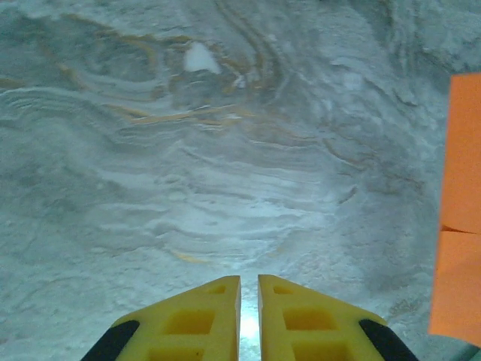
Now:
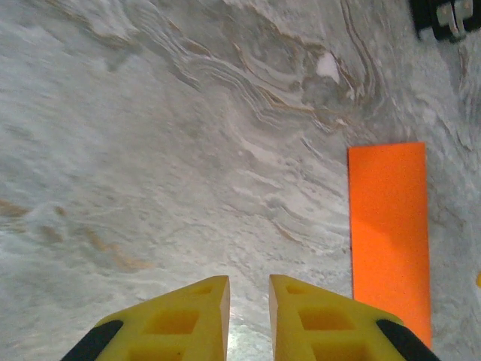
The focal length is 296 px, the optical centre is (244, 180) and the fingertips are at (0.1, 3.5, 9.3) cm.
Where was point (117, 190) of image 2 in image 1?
out of view
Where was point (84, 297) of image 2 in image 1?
out of view
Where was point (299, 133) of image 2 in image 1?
[177, 143]
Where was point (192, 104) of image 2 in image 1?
[16, 149]
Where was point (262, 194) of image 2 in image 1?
[142, 223]
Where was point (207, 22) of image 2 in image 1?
[10, 48]
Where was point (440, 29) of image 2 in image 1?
out of view
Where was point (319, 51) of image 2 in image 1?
[183, 44]
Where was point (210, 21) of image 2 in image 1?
[14, 45]
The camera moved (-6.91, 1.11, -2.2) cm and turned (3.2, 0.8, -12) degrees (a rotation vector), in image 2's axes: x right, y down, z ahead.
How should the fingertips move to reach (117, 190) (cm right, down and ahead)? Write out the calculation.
Match in image 1: out of view, so can't triangulate
Estimated depth ≈ 13.0 cm
Right of the camera = (x - centre x) * depth / focal length = (117 - 244) * 13.0 / 296 = -5.6 cm
Down from the camera = (y - centre y) * depth / focal length = (190 - 180) * 13.0 / 296 = 0.4 cm
From the fingertips = (right, down, depth) - fingertips = (-5.6, 0.4, 13.0) - (0.1, 3.5, 9.3) = (-5.7, -3.1, 3.7) cm
Between the fingers? no
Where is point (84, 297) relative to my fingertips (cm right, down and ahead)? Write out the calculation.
Match in image 1: out of view, so can't triangulate
Estimated depth ≈ 12.5 cm
Right of the camera = (x - centre x) * depth / focal length = (84 - 244) * 12.5 / 296 = -6.8 cm
Down from the camera = (y - centre y) * depth / focal length = (297 - 180) * 12.5 / 296 = 4.9 cm
From the fingertips = (right, down, depth) - fingertips = (-6.8, 4.9, 12.5) - (0.1, 3.5, 9.3) = (-6.9, 1.4, 3.2) cm
Between the fingers? no
